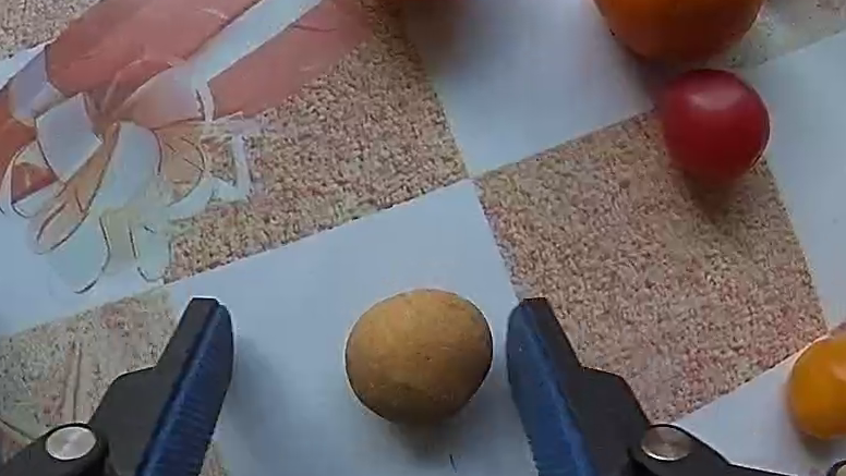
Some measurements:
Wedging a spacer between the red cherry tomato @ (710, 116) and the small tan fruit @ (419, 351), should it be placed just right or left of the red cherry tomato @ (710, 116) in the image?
left

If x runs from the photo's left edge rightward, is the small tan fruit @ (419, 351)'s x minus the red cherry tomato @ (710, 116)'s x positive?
no

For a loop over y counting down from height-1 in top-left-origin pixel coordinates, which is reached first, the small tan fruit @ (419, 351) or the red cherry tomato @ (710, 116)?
the small tan fruit

